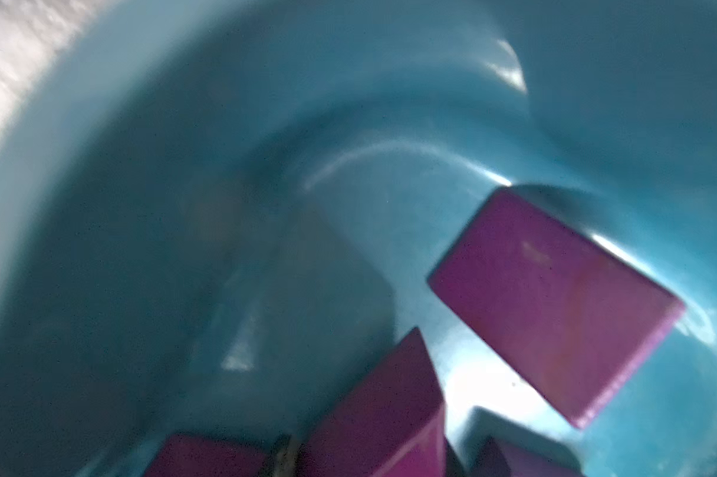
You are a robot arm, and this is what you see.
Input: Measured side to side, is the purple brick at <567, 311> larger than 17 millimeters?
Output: yes
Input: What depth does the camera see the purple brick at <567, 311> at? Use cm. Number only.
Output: 7.5
